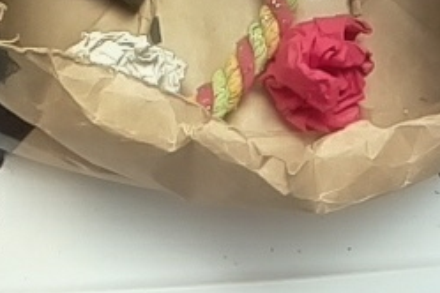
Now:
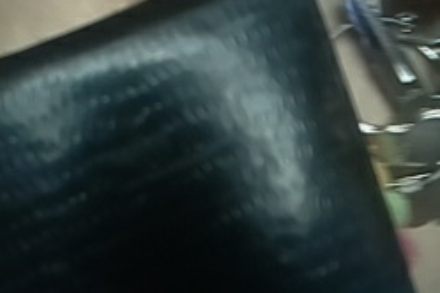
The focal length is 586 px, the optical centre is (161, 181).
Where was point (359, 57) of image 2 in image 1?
out of view
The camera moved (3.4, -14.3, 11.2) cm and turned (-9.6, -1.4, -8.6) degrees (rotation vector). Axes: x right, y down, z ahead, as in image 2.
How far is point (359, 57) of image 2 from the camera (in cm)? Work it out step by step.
In image 1: out of view, so can't triangulate
Estimated depth ≈ 15.7 cm
